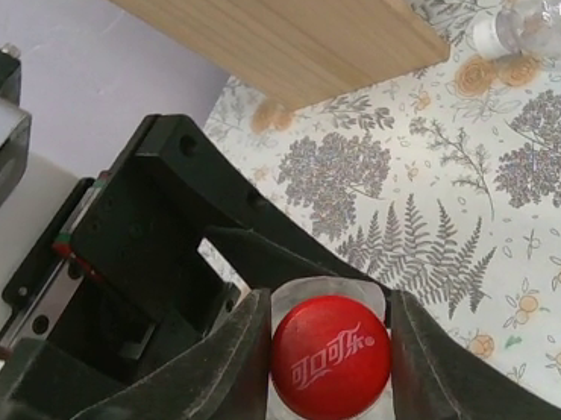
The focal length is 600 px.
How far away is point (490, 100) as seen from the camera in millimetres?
456

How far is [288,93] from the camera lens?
0.615 meters

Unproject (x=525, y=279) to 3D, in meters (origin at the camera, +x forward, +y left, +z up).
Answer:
(0.384, -0.164, -0.047)

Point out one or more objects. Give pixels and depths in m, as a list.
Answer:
- cap [329, 355]: 0.113 m

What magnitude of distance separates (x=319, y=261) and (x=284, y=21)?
327 millimetres

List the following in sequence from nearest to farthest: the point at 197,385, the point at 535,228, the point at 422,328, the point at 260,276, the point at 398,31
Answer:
the point at 197,385
the point at 422,328
the point at 260,276
the point at 535,228
the point at 398,31

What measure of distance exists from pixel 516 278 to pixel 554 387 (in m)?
0.076

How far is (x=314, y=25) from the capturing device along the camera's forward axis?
49.7 cm

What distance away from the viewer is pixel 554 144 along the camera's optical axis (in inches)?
15.79

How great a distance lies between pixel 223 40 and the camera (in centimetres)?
54.3

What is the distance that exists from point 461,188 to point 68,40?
491 mm

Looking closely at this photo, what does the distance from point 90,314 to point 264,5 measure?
1.135ft

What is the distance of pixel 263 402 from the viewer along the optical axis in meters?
0.081

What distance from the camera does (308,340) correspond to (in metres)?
0.107

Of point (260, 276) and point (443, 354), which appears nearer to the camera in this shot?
point (443, 354)

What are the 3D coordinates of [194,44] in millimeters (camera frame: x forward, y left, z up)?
(560, 77, 151)

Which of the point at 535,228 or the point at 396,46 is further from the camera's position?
the point at 396,46

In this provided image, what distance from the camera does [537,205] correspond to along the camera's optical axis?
39.6 centimetres
